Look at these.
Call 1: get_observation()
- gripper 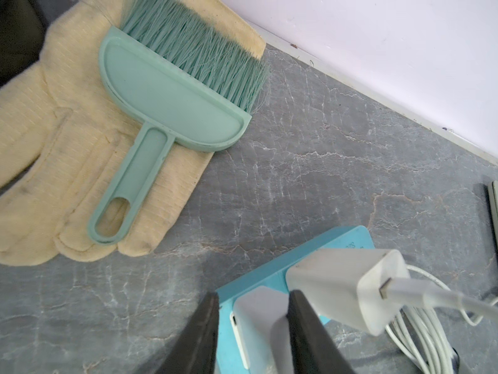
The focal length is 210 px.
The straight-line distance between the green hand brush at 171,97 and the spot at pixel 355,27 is 236 mm.
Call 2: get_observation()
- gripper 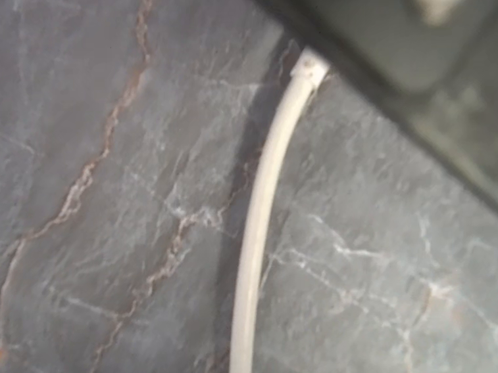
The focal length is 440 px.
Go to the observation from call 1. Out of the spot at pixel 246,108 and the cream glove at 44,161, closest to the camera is the cream glove at 44,161.
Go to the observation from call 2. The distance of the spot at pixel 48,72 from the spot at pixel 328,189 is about 71 mm.
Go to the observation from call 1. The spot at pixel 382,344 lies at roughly 215 mm from the camera.
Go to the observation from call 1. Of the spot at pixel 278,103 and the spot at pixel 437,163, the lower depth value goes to the spot at pixel 278,103.
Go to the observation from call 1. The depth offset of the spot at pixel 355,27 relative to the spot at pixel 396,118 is -57 mm.
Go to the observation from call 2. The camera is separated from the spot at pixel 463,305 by 96 mm.
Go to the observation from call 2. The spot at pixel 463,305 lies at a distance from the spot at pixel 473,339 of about 7 mm.
